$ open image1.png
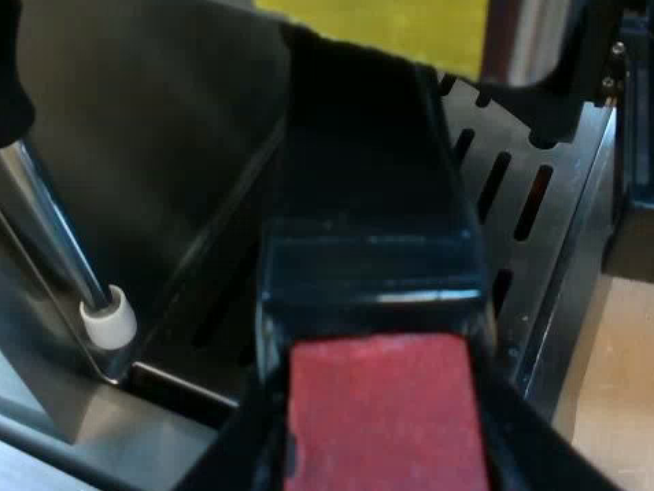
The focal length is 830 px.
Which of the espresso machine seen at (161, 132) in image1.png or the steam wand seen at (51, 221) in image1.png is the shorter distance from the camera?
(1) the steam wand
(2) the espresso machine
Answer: (1)
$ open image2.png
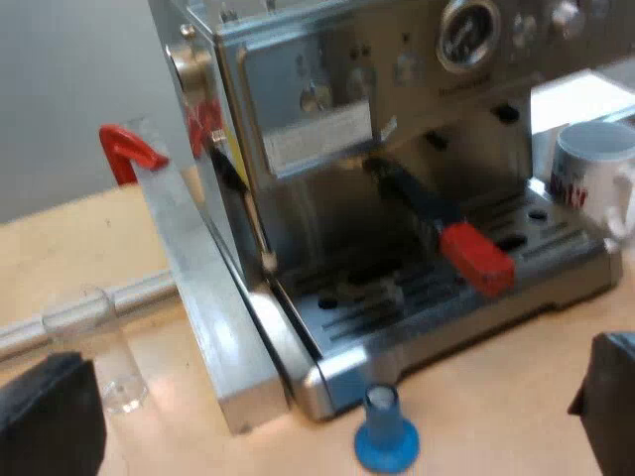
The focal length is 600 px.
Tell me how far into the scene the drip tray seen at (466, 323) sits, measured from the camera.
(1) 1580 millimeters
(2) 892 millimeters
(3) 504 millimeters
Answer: (3)
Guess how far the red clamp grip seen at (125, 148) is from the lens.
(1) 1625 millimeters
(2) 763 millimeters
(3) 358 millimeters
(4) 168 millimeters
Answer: (2)
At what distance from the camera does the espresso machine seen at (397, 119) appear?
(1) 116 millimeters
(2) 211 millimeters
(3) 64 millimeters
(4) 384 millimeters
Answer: (4)
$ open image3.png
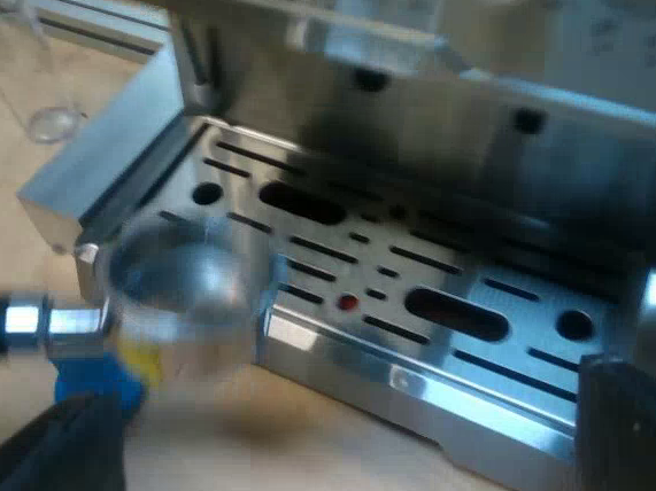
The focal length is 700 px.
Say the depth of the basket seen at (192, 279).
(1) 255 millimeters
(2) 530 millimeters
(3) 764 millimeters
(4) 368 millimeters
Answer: (1)
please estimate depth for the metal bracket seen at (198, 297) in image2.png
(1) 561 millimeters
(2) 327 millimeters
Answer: (1)
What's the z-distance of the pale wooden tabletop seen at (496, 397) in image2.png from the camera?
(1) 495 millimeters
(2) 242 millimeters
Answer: (1)
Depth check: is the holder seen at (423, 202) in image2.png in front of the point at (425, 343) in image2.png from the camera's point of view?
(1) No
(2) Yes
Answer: (2)
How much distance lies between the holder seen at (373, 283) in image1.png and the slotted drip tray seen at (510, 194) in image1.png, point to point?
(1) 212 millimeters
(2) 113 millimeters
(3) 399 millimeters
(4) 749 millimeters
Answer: (1)
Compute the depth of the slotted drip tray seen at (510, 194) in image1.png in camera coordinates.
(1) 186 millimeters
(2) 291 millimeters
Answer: (2)
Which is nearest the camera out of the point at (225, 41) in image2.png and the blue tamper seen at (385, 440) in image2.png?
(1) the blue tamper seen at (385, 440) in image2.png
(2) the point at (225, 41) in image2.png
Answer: (2)
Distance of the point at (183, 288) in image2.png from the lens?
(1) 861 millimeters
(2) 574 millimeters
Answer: (2)
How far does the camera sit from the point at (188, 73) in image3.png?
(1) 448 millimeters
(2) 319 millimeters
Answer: (1)
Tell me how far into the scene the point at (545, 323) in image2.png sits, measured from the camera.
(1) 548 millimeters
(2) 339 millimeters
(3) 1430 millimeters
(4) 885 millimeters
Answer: (1)
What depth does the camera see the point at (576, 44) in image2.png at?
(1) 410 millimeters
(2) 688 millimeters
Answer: (1)
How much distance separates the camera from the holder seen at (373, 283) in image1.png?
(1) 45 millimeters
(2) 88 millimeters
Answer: (2)
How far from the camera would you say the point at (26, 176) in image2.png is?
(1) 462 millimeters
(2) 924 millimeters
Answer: (2)
